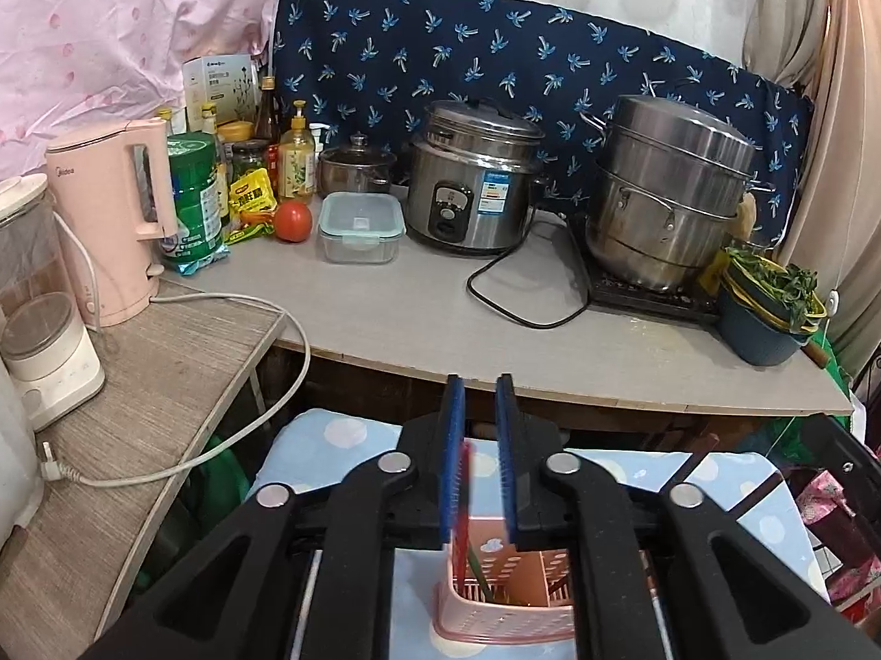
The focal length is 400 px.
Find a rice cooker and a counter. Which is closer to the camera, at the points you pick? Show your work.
Rice cooker: pixel (473, 185), depth: about 66.5 cm
Counter: pixel (544, 341), depth: about 57.0 cm
Compare the depths: 57.0 < 66.5
Closer to the camera: counter
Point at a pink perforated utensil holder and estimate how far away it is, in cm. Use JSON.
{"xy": [512, 594], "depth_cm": 24.8}
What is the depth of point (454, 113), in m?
0.641
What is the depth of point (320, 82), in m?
0.870
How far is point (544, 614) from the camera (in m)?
0.173
